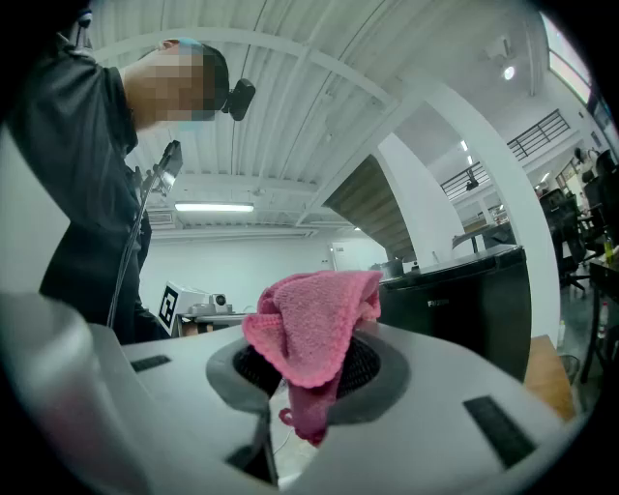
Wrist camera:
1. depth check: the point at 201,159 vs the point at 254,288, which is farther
the point at 254,288
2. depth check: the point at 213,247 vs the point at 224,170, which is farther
the point at 213,247
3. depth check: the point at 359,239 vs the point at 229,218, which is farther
the point at 359,239
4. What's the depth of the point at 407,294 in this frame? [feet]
approximately 1.2 ft
